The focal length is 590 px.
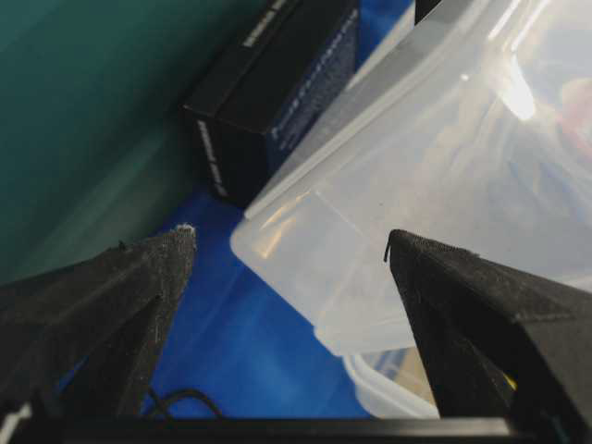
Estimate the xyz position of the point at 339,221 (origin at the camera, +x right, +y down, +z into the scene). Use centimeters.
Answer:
(3.3, 0.2, 35.6)

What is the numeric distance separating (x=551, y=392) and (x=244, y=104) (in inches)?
9.87

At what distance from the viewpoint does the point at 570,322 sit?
3.61 inches

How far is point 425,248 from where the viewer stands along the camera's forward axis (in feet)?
0.455

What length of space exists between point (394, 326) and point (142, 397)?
0.670ft

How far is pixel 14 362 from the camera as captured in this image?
89 millimetres

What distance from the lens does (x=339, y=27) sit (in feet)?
1.147

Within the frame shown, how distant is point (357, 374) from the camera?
0.279m

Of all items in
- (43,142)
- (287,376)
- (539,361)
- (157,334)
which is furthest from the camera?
(287,376)

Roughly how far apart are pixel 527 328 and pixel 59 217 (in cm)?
25.0

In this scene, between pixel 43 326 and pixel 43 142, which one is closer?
pixel 43 326

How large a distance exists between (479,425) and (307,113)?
11.26 inches

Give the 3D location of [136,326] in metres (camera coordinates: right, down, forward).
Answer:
(-0.035, 0.025, 0.137)

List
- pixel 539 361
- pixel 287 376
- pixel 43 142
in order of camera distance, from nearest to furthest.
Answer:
pixel 539 361
pixel 43 142
pixel 287 376

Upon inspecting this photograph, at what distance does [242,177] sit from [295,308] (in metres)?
0.083

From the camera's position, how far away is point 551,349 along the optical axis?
0.289 ft

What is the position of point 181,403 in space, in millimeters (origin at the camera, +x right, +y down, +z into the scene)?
(-60, 107, 339)

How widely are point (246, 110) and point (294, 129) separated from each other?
4.4cm

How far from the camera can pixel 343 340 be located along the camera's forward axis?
11.61 inches

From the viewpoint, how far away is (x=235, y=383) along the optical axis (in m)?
0.346

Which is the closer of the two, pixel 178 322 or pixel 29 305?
pixel 29 305

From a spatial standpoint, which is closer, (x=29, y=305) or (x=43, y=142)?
(x=29, y=305)

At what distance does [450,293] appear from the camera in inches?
4.67
